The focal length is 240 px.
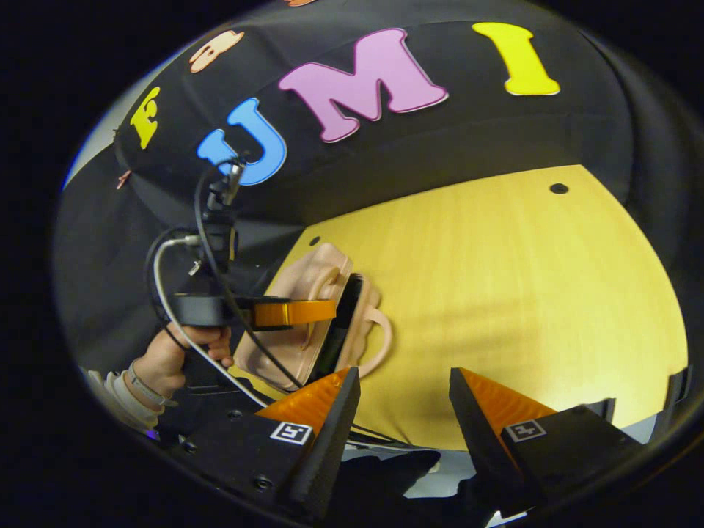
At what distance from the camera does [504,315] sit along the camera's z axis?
1.074 feet

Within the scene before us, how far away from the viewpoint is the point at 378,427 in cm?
31.5

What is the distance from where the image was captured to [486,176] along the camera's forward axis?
568 millimetres

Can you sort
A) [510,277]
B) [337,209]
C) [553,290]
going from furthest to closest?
[337,209] > [510,277] > [553,290]

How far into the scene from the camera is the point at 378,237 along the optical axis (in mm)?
681

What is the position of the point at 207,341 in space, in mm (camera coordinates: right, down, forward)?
(-171, 96, 218)

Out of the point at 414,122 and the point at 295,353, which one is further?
the point at 414,122

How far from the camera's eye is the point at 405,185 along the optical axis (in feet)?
2.222

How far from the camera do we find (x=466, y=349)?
1.088 feet

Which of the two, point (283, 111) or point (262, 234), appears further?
point (262, 234)

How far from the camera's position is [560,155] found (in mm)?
398

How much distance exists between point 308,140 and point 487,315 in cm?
65.9

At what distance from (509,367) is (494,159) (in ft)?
1.967

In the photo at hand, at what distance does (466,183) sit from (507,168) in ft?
0.471

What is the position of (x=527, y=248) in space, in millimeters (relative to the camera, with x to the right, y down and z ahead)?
(352, -38, 376)

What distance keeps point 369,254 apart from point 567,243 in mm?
505

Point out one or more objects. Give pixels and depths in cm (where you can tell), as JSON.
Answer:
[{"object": "suitcase", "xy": [319, 337]}, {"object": "bench", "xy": [512, 279], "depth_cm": 36.1}]

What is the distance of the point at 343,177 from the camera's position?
682 millimetres
